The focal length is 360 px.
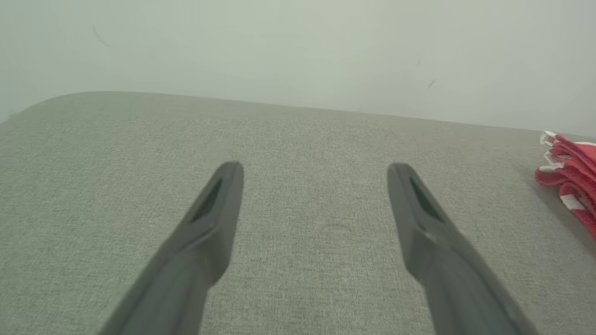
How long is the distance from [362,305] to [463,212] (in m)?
0.137

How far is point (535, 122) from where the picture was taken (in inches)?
27.32

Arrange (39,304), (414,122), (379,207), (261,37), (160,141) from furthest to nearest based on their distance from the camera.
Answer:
1. (261,37)
2. (414,122)
3. (160,141)
4. (379,207)
5. (39,304)

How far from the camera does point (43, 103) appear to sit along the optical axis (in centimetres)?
44.6

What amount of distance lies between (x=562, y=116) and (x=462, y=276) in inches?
31.49

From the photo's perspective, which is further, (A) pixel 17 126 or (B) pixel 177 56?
(B) pixel 177 56

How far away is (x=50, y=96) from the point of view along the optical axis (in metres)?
0.671

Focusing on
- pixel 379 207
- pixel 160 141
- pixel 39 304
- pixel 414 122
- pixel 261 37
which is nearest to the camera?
pixel 39 304

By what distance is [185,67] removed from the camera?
2.119ft

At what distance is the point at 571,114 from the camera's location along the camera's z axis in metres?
0.687

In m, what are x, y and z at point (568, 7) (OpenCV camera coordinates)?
(0.463, -0.276, 0.588)

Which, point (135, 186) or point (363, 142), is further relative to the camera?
point (363, 142)

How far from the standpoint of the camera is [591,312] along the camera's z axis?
23.1 centimetres

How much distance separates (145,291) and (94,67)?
700mm

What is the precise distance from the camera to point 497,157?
0.398 meters

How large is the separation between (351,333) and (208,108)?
1.060 ft

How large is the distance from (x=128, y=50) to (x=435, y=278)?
68.3 cm

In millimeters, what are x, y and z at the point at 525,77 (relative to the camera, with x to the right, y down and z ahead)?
(424, -168, 651)

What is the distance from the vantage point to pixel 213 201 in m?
0.093

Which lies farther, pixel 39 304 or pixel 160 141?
pixel 160 141

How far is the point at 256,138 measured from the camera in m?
0.378

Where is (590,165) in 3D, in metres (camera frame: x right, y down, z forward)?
(0.244, -0.002, 0.289)

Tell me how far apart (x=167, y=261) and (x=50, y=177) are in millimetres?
294
